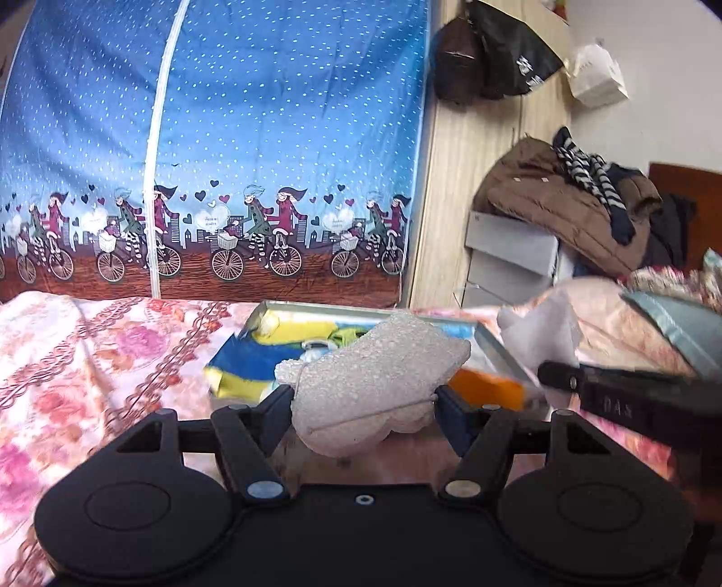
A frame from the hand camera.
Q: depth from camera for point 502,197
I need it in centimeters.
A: 94 centimeters or so.
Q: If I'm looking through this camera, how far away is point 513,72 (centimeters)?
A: 79 centimeters, roughly.
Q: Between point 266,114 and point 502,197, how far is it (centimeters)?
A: Close to 76 centimeters.
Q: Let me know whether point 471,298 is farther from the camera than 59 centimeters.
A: Yes
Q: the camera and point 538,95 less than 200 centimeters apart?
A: Yes
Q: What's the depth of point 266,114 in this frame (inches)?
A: It's roughly 33 inches from the lens.
